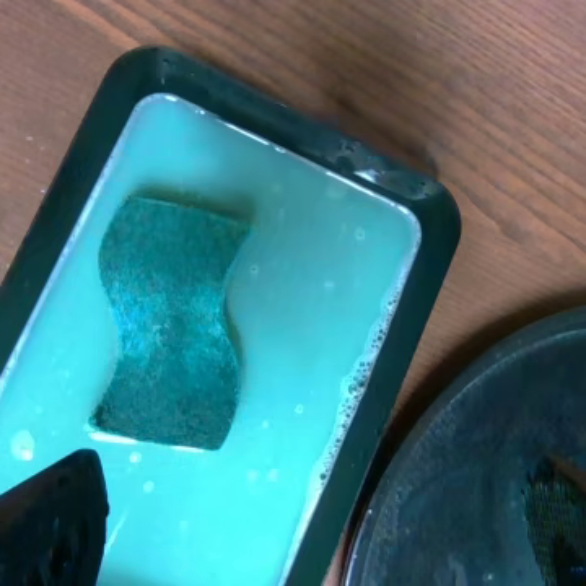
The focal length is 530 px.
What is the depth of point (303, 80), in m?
0.300
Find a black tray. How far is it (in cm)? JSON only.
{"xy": [152, 70], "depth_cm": 26.2}
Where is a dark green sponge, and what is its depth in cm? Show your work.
Location: (173, 243)
Endpoints: (161, 442), (176, 203)
Size in the image = √((176 − 161)² + (442 − 203)²) = 239 px
Real size ≈ 11.6 cm
Depth = focal length × real size / size in the image = 530 × 11.6 / 239 = 25.7 cm
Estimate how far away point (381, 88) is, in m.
0.309
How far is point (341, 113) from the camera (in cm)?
30.3
